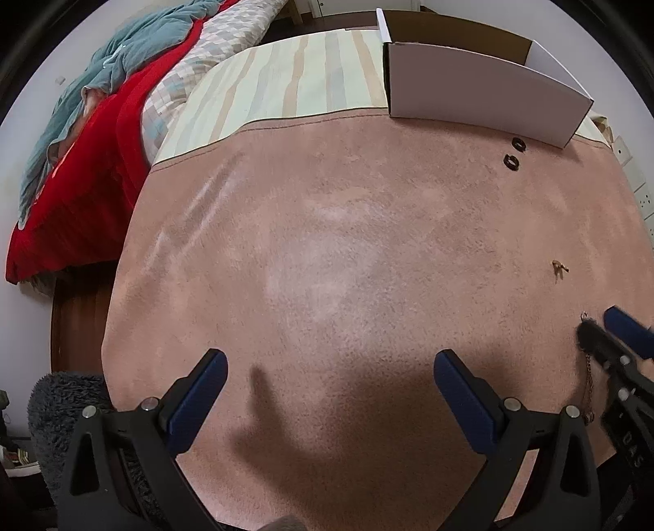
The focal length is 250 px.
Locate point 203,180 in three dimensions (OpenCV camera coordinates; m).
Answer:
(-0.105, -0.081, 0.179)

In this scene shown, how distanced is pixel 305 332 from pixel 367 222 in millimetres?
72

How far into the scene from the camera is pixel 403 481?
0.10 meters

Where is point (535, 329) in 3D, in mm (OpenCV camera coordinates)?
(121, 31, 108)

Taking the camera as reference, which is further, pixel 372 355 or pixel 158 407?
pixel 372 355

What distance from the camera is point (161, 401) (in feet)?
0.21

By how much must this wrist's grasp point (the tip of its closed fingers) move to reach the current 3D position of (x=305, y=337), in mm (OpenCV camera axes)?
(-12, -2, 2)

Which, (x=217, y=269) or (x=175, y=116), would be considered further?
(x=175, y=116)

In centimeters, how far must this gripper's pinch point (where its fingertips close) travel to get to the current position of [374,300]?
3.3

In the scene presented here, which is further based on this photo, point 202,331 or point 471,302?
point 202,331

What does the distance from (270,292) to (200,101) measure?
0.934 feet

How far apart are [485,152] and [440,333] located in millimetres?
137

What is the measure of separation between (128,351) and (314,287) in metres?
0.16

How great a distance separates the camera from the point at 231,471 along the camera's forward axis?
115mm

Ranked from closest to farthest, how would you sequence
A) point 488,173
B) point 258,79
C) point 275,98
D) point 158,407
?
point 158,407 < point 488,173 < point 275,98 < point 258,79

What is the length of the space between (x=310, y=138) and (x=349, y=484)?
23.3cm

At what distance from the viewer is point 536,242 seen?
0.394 feet

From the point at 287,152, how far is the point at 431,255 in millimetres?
127

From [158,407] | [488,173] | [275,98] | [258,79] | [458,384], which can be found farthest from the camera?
[258,79]

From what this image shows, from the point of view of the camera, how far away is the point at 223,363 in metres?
0.11

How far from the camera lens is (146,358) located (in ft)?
0.47

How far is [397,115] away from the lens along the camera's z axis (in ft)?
0.53

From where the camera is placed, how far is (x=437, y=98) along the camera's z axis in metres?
0.14

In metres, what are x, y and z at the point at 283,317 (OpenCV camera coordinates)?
(-0.026, 0.023, 0.137)

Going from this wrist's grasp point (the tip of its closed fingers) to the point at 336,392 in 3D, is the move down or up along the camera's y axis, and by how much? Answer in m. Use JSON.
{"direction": "down", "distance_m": 0.026}

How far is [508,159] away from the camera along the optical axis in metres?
0.14

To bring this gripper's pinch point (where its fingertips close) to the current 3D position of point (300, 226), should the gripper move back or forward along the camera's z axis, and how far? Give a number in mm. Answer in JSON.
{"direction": "forward", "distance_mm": 20}
